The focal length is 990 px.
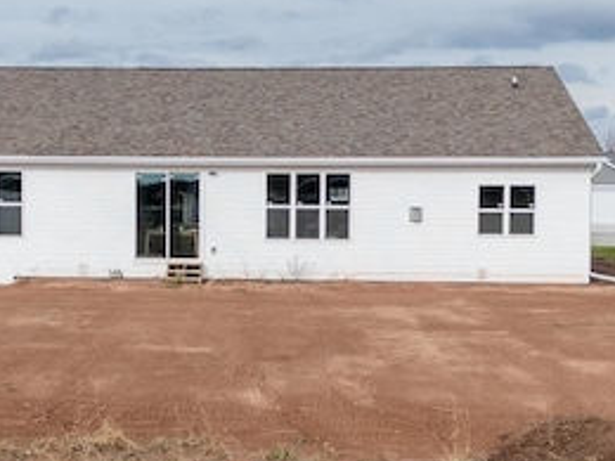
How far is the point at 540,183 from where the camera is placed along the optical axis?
2252cm

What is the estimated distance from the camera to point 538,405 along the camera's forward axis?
10.6m

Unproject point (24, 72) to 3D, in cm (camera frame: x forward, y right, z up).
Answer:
(2527, -736, 413)

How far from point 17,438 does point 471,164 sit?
15354 mm

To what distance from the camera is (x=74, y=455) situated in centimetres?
799

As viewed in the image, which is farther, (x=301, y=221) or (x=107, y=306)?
(x=301, y=221)

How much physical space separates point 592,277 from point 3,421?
17320 millimetres

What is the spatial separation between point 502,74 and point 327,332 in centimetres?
1332

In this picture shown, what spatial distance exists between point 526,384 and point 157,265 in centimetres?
1168

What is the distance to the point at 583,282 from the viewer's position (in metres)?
22.6

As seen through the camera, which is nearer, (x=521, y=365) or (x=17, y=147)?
(x=521, y=365)

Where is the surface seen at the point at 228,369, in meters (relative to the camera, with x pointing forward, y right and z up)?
(11.92, -0.96, -1.69)

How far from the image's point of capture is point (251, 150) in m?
22.1

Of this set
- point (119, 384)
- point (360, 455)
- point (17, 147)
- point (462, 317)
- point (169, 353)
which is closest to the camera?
point (360, 455)

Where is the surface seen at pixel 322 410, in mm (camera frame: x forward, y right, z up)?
(10112, 145, -1824)

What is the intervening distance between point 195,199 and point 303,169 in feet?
8.24

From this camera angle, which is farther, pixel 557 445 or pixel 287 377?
pixel 287 377

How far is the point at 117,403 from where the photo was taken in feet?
32.9

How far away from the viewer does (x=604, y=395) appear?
11.1 meters

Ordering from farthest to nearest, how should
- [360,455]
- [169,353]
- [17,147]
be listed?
[17,147], [169,353], [360,455]

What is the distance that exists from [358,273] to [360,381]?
34.9 feet

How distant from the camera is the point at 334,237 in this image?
22.2 m

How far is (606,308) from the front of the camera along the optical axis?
1846cm
